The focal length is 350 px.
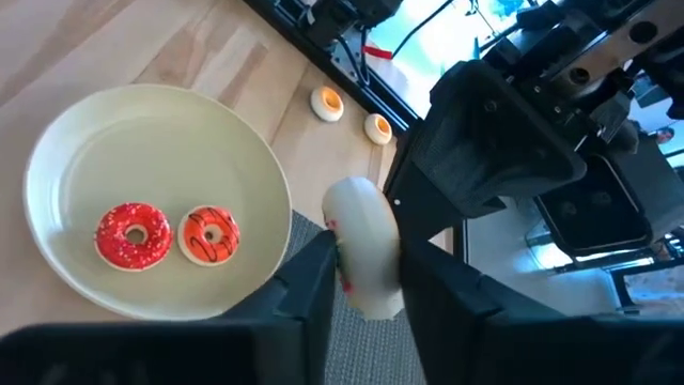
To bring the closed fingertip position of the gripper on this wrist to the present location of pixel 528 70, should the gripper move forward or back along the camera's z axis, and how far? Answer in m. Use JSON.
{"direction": "forward", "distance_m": 0.021}

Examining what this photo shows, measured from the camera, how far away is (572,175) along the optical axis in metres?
0.12

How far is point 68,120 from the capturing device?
9.68 inches

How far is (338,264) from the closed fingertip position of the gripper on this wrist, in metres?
0.01

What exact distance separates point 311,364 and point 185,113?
1.002 feet

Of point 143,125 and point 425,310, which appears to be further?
point 143,125

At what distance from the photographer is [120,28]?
1.047 ft

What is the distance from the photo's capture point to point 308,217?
389 mm

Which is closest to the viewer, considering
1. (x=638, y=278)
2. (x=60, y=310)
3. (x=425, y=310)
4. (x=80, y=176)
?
(x=425, y=310)

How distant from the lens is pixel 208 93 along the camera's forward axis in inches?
14.14

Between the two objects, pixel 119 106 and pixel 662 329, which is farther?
pixel 119 106

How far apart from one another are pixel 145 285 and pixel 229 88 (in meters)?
0.22

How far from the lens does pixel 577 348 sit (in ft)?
0.13

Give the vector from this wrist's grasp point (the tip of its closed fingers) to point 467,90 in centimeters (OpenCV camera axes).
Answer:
(3.8, -5.7, 2.3)

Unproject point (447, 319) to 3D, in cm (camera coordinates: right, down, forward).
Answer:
(2.3, 2.8, 7.5)

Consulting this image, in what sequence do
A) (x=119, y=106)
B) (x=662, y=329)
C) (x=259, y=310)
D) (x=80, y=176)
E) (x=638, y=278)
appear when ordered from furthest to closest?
(x=638, y=278), (x=119, y=106), (x=80, y=176), (x=259, y=310), (x=662, y=329)

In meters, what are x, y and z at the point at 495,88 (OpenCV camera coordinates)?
(0.056, -0.037, 0.126)

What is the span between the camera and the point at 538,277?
2.94m

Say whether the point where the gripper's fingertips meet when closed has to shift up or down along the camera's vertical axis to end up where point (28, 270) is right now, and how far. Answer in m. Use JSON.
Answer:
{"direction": "down", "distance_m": 0.031}

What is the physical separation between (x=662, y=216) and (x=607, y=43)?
89 mm

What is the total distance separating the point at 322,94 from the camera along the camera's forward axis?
46.0 centimetres

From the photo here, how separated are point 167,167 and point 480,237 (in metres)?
2.57

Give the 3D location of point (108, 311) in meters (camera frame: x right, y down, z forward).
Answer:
(-0.158, 0.082, 0.236)

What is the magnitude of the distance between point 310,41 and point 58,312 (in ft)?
1.35

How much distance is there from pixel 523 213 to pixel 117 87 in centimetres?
354.9

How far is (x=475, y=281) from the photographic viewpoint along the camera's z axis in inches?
2.88

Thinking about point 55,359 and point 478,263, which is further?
point 478,263
